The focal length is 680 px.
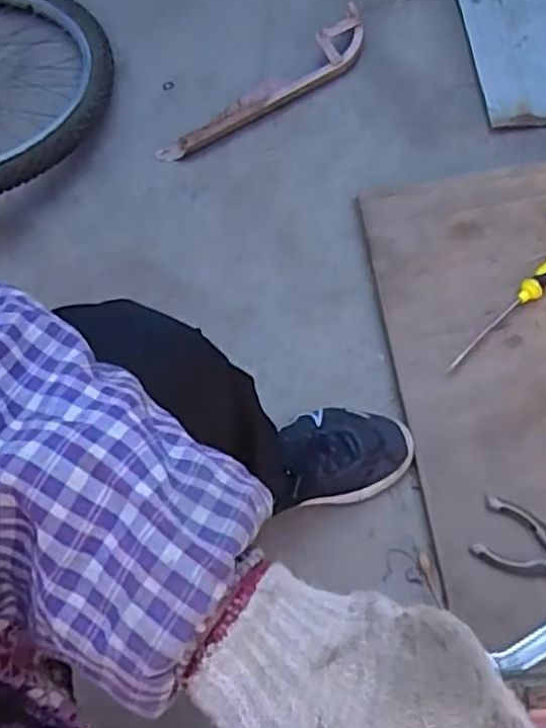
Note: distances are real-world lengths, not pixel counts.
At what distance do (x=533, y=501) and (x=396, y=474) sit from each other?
0.503ft

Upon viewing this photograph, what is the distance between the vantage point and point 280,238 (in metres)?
0.916

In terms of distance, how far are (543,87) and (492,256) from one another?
318 mm

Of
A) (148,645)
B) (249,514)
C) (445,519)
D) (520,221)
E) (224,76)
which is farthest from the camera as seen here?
(224,76)

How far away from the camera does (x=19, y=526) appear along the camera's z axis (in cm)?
28.3

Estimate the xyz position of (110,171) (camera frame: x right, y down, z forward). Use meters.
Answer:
(-0.239, -0.284, 0.983)

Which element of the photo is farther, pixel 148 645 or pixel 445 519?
pixel 445 519

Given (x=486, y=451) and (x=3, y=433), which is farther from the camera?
(x=486, y=451)

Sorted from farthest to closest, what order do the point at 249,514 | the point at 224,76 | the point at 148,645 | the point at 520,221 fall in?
the point at 224,76 > the point at 520,221 > the point at 249,514 > the point at 148,645

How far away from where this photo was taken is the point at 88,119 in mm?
942

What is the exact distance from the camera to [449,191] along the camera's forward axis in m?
0.914

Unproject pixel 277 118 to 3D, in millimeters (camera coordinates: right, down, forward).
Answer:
(6, -364, 974)

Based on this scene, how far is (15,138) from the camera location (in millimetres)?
998

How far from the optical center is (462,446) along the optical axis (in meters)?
0.822

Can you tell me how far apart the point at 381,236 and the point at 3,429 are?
2.260 ft

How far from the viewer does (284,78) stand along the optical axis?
979 millimetres

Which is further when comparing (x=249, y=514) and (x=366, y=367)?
(x=366, y=367)

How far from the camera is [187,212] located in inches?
36.94

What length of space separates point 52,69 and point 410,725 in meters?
1.005

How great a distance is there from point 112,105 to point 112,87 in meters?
0.028

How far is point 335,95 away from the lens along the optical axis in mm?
990

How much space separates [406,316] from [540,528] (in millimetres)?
281

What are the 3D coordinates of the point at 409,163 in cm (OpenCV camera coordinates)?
(19.4, -28.4, 93.3)
